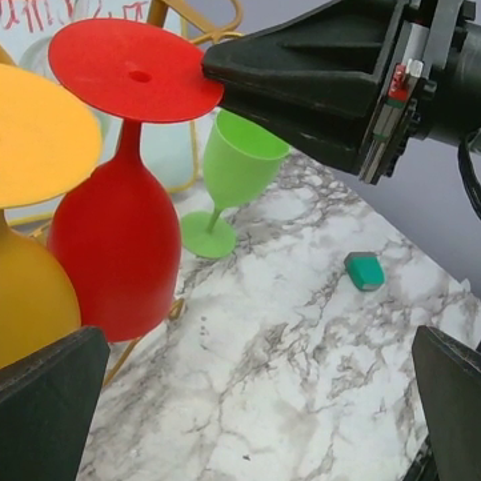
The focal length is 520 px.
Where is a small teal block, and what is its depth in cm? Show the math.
Location: (363, 267)
Endpoints: (355, 252), (374, 289)
Size in pixels = sqrt((374 - 355)^2 + (289 - 252)^2) = 42 px
Real size: about 5.7 cm
Depth = focal length * real size / size in pixels = 520 * 5.7 / 42 = 70.6 cm
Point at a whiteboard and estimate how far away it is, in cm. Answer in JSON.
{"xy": [19, 21], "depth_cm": 48.5}
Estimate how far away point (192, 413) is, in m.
0.51
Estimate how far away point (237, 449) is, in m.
0.50
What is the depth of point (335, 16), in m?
0.24
